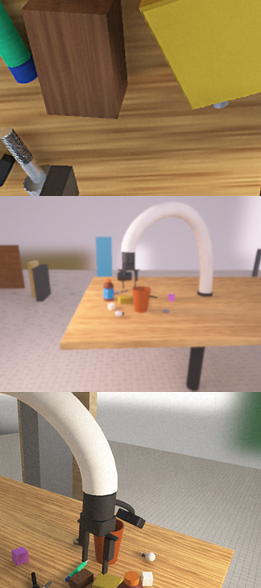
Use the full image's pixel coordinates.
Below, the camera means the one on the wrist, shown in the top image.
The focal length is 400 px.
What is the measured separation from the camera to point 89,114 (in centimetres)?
18.7

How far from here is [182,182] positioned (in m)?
0.25

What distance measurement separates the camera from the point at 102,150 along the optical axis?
239 millimetres

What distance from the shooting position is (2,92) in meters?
0.22

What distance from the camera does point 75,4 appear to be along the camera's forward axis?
0.518 ft
